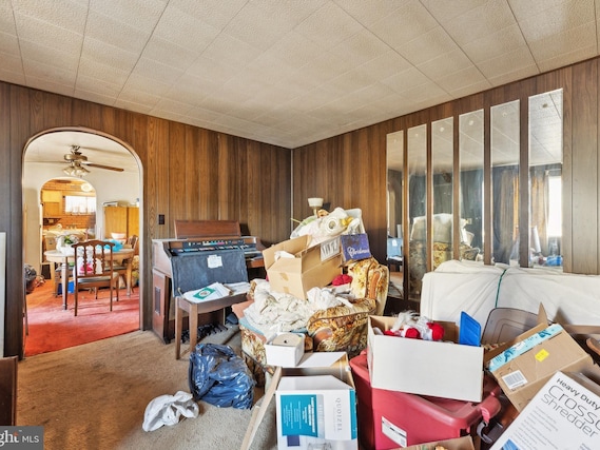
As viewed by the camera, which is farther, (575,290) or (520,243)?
(520,243)

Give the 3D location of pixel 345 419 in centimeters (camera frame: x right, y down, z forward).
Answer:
(20, 85, 123)

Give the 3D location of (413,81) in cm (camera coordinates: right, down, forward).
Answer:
(99, -124, 242)

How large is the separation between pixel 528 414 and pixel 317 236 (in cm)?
175

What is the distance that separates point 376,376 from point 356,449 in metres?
0.34

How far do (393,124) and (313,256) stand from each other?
2023 mm

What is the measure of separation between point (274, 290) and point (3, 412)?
154cm

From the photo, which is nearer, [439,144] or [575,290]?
[575,290]

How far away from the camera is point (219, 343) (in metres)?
2.80

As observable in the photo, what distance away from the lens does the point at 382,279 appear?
214cm

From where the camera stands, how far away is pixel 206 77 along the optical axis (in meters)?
2.37

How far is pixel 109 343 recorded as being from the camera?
2.83 m

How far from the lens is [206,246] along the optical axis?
313 cm

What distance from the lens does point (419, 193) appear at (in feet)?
10.1

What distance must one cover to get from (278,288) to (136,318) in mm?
2347

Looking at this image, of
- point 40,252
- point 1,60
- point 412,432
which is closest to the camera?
point 412,432

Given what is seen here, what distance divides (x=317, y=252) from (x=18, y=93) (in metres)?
2.93

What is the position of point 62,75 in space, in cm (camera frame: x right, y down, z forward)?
(-192, -121, 235)

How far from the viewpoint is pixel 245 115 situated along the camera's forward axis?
3.20 m

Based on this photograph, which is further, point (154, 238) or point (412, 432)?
point (154, 238)

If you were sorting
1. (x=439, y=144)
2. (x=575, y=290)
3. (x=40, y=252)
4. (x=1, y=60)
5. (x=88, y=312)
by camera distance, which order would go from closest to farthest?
(x=575, y=290), (x=1, y=60), (x=439, y=144), (x=88, y=312), (x=40, y=252)

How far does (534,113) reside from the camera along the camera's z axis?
7.64 ft

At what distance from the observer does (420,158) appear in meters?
3.08
